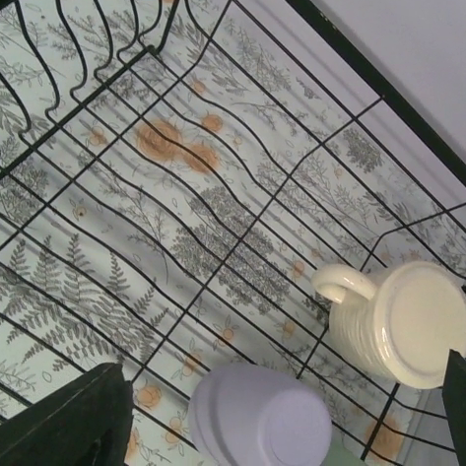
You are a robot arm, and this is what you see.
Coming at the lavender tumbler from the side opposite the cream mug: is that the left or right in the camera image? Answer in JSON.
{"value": "left"}

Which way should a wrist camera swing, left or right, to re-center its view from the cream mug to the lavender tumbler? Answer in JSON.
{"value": "left"}

